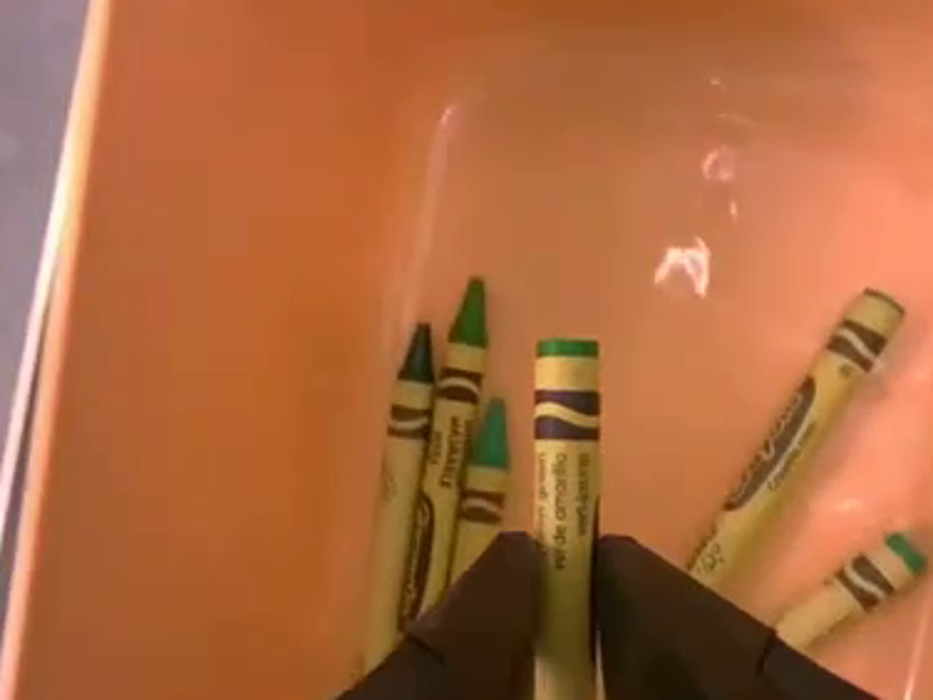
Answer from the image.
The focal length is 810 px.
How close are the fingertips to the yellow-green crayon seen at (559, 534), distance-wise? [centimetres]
0.6
